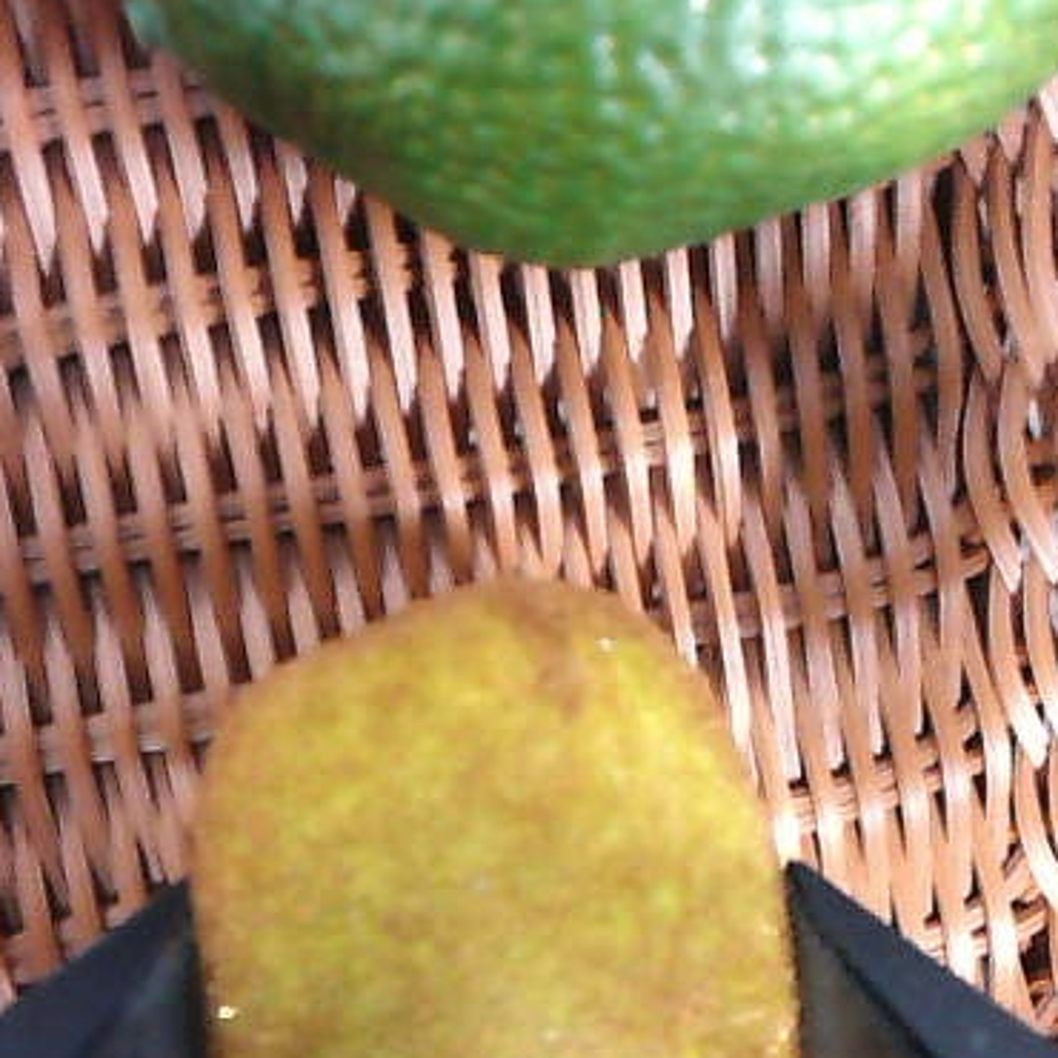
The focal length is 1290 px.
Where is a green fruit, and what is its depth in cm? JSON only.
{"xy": [621, 47], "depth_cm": 9.7}
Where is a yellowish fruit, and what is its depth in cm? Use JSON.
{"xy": [496, 933], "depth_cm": 9.9}
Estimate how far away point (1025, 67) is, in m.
0.104
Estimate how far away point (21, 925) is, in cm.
14.6
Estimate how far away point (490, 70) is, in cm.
9.9
